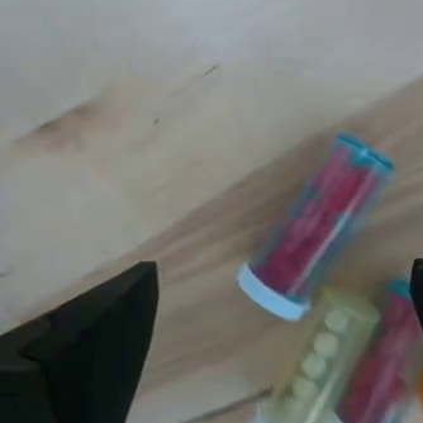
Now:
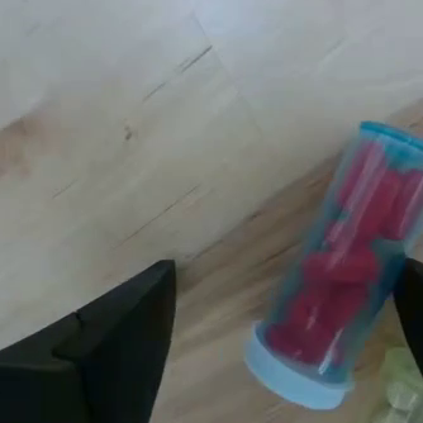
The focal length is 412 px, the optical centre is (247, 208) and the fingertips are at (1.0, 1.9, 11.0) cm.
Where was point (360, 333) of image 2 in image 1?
[317, 275]
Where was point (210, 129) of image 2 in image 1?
[214, 121]
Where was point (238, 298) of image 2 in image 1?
[227, 241]
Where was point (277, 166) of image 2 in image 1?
[261, 149]
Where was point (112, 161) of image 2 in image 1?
[142, 139]
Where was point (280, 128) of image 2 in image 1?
[264, 123]
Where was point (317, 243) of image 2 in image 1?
[296, 214]
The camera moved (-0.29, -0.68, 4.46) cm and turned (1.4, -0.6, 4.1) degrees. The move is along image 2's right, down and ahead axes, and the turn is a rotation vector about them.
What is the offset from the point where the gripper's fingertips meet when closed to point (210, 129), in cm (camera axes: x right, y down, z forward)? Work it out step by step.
In image 1: (214, 121)
Lens distortion: small
Without the rotation = (214, 121) rotated by (-1.4, 0.6, -4.1) degrees = (213, 134)
Parallax in y = 134 - 129 = 5 px, too small to triangulate
Estimated depth ≈ 10.2 cm
Right of the camera = (x - centre x) × depth / focal length = (210 - 247) × 10.2 / 412 = -0.9 cm
Down from the camera = (y - centre y) × depth / focal length = (129 - 208) × 10.2 / 412 = -2.0 cm
From the fingertips = (right, down, depth) - fingertips = (-0.9, -2.0, 10.2) - (1.0, 1.9, 11.0) = (-1.9, -3.9, -0.8) cm
Is that point where the fingertips would close? no
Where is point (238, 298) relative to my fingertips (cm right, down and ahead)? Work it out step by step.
In image 1: (227, 241)
Lens distortion: small
Without the rotation = (227, 241) rotated by (-1.4, 0.6, -4.1) degrees = (234, 252)
Parallax in y = 252 - 298 = -46 px
Pixels from centre = 252 - 208 = 44 px
Depth = (focal length × move down - pixels from centre × move ahead) / parallax = (412 × (-0.68) - 44 × 4.46) / (-46) = (-280.16 - 196.24) / (-46) = -476.4 / (-46) = 10.4 cm
Right of the camera = (x - centre x) × depth / focal length = (238 - 247) × 10.4 / 412 = -0.2 cm
Down from the camera = (y - centre y) × depth / focal length = (298 - 208) × 10.4 / 412 = 2.3 cm
From the fingertips = (right, down, depth) - fingertips = (-0.2, 2.3, 10.4) - (1.0, 1.9, 11.0) = (-1.2, 0.4, -0.6) cm
Is that point where the fingertips would close? yes
